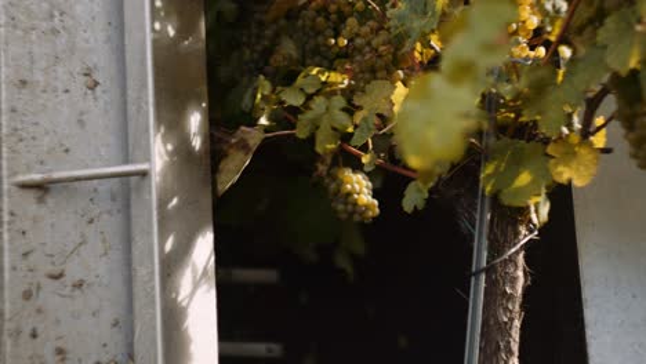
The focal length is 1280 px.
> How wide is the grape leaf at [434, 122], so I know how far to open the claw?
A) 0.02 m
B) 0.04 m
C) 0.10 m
C) 0.10 m
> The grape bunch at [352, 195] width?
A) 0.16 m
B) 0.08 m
B) 0.08 m
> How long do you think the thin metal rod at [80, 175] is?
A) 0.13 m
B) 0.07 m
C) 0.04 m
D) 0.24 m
D) 0.24 m
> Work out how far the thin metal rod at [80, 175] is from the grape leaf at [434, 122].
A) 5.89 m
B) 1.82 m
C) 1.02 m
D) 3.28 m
C) 1.02 m
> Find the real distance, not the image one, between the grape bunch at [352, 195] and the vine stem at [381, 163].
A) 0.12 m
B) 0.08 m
B) 0.08 m
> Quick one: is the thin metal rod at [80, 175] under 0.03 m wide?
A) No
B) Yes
B) Yes
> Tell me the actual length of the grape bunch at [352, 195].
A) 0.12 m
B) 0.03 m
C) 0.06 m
A) 0.12 m
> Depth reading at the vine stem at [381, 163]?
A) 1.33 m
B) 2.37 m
B) 2.37 m
